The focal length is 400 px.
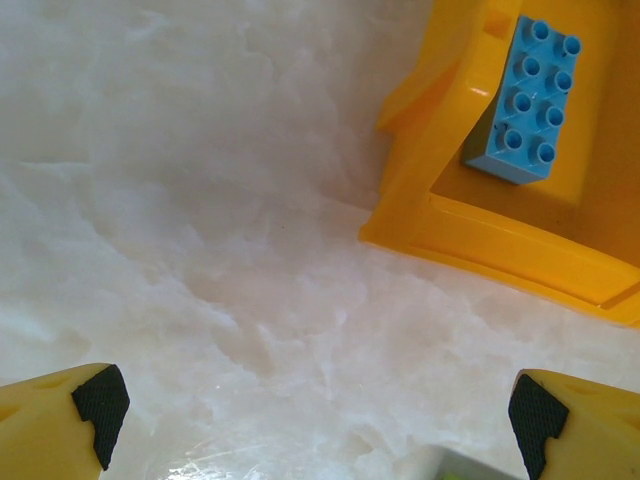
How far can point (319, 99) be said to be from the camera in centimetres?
16.8

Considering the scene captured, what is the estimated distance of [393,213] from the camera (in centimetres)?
13.1

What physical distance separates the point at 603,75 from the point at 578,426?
7.76 inches

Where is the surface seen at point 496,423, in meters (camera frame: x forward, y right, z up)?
(0.181, 0.085, -0.084)

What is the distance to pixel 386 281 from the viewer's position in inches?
6.77

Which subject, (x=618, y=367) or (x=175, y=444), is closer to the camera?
(x=175, y=444)

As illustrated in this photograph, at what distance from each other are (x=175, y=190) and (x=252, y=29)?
2.94 inches

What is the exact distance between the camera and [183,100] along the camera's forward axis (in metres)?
0.16

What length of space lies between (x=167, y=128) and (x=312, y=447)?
0.14m

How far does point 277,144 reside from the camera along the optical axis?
0.16m

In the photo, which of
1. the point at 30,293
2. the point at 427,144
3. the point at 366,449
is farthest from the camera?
the point at 366,449

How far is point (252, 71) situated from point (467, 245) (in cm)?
11.0

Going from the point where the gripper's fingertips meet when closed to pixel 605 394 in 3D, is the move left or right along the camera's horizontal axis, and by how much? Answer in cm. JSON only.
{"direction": "right", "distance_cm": 5.7}

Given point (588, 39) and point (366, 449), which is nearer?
point (366, 449)

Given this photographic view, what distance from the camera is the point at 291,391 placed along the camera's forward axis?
162 millimetres

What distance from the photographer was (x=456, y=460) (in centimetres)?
17.6

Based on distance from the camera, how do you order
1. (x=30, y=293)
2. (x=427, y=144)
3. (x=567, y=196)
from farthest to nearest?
1. (x=567, y=196)
2. (x=30, y=293)
3. (x=427, y=144)

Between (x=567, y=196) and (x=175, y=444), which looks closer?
(x=175, y=444)

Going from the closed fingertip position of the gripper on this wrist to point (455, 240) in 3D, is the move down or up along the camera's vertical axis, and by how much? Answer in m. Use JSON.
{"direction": "up", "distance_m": 0.035}

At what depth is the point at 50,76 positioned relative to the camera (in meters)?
0.15

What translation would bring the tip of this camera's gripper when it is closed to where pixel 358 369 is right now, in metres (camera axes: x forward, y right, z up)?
(0.075, 0.019, -0.020)

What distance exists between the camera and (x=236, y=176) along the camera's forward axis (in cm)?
16.0

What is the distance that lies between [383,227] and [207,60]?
9.9 cm

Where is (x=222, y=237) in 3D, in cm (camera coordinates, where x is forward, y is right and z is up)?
(15.8, -3.6, 0.2)

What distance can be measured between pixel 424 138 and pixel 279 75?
0.267 feet

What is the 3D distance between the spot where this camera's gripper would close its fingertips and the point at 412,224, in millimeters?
66

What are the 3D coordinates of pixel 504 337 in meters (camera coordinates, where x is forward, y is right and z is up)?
(0.183, 0.090, -0.044)
